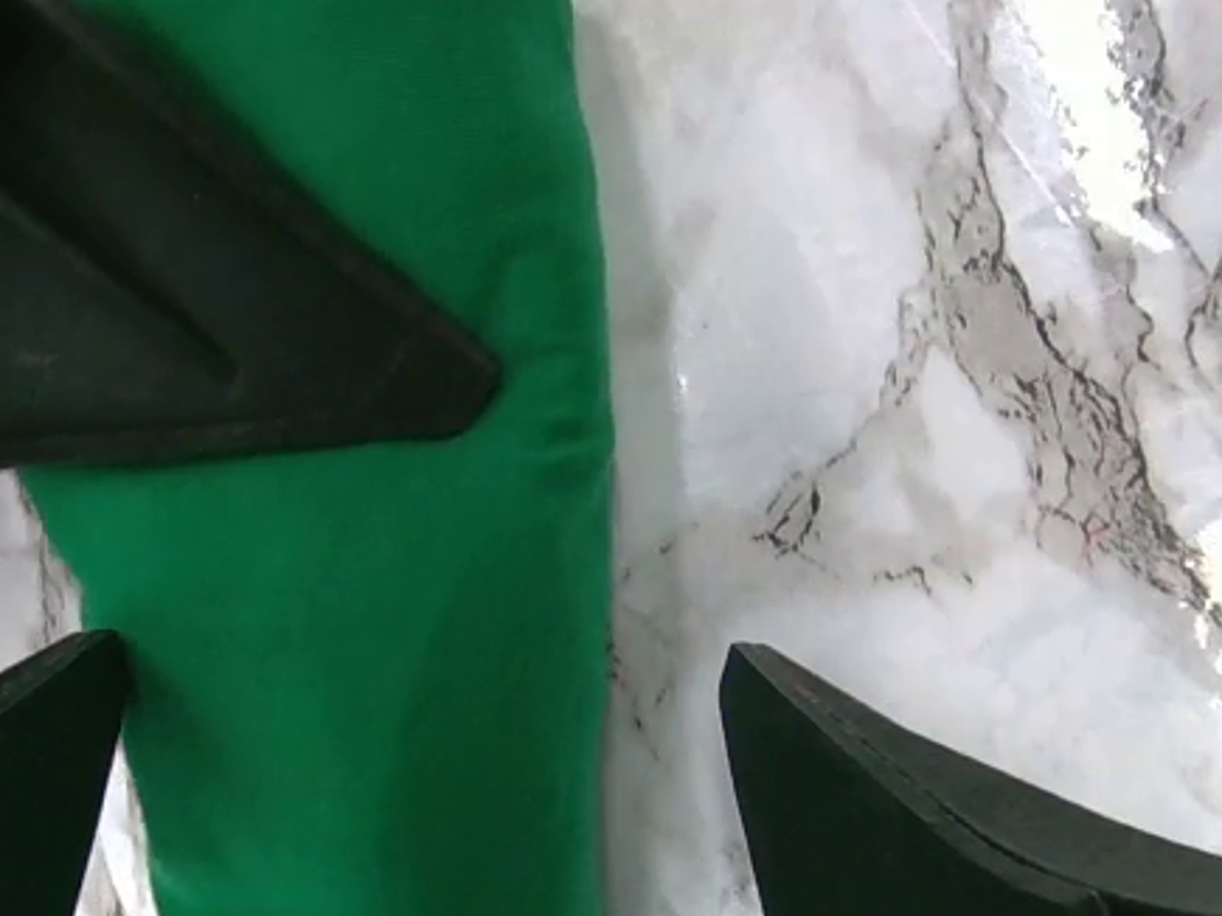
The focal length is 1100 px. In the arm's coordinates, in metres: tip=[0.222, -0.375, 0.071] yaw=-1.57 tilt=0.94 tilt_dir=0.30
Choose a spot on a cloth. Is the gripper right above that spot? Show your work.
Cloth: at (369, 630)
Spot straight below the gripper: (412, 671)
Error right in the picture ≈ -0.004 m
Error up in the picture ≈ 0.006 m
Picture right, in the arm's axes = (cos(yaw), sin(yaw)) = (cos(-1.57), sin(-1.57)) = (0.001, -1.000)
Picture up, in the arm's axes = (-sin(yaw), cos(yaw)) = (1.000, 0.001)
Move = error right × picture right + error up × picture up = -0.004 × (0.001, -1.000) + 0.006 × (1.000, 0.001) = (0.006, 0.004) m
Goal = tip + move = (0.222, -0.375) + (0.006, 0.004) = (0.228, -0.371) m
Length of the move = √(0.006² + 0.004²) = 0.007 m
Lined up (within 0.02 m)? 0.007 < 0.02, so yes
